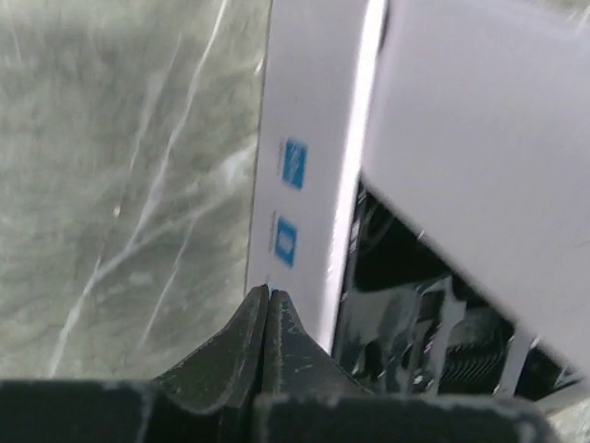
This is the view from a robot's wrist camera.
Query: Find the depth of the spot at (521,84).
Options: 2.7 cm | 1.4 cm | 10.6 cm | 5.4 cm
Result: 10.6 cm
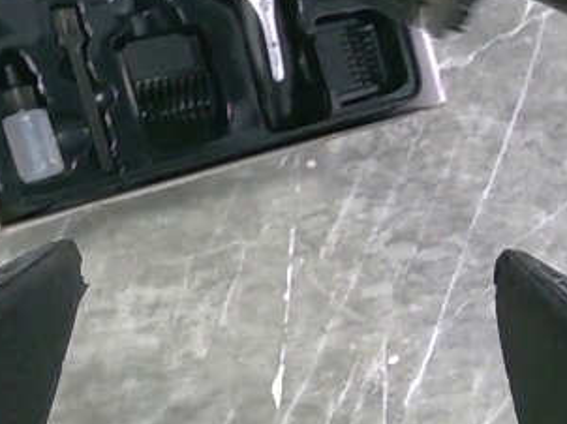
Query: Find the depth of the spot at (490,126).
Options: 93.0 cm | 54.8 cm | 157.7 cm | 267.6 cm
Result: 54.8 cm
